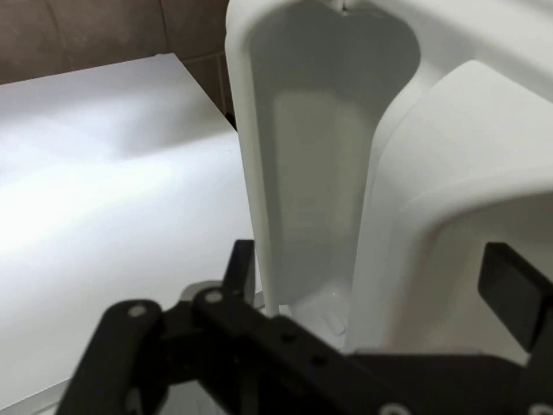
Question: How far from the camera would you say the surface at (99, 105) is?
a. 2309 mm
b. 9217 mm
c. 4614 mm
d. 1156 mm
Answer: d

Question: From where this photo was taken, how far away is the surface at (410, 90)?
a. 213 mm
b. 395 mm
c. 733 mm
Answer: a

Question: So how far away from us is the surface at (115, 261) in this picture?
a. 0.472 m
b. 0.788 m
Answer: b

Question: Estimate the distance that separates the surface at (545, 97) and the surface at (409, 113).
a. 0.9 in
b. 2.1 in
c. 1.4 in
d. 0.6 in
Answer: b

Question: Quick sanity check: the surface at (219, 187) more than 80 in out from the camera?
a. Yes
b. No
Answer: b

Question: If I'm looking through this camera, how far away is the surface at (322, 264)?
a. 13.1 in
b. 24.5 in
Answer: b

